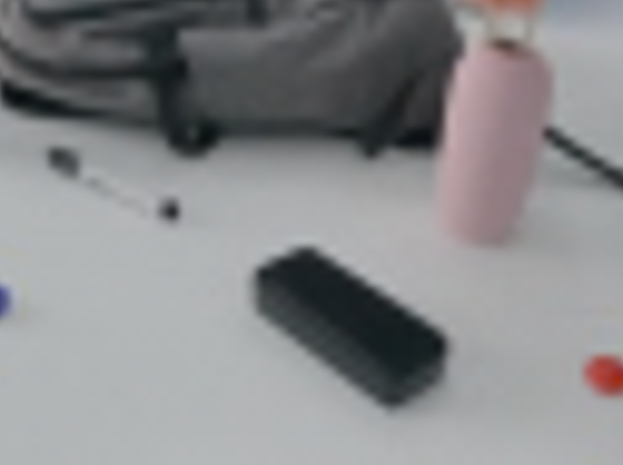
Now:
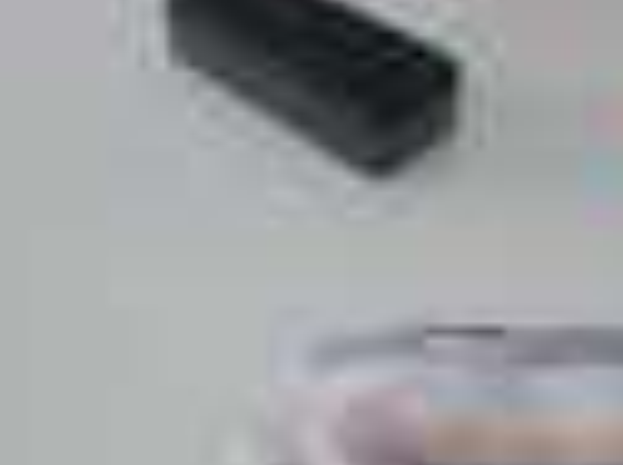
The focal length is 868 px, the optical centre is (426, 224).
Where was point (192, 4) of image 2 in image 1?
[271, 277]
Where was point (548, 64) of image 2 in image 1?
[511, 333]
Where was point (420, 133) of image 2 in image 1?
[421, 380]
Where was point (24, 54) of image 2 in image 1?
[147, 293]
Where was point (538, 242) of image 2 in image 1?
[490, 457]
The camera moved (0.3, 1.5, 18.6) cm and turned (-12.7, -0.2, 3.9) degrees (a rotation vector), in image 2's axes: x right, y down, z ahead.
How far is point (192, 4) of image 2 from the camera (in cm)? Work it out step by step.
Same point in image 1: (271, 277)
Lens distortion: too large to triangulate
Depth ≈ 34.7 cm
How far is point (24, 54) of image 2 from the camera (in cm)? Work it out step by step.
Same point in image 1: (147, 293)
Lens distortion: too large to triangulate
Depth ≈ 36.9 cm
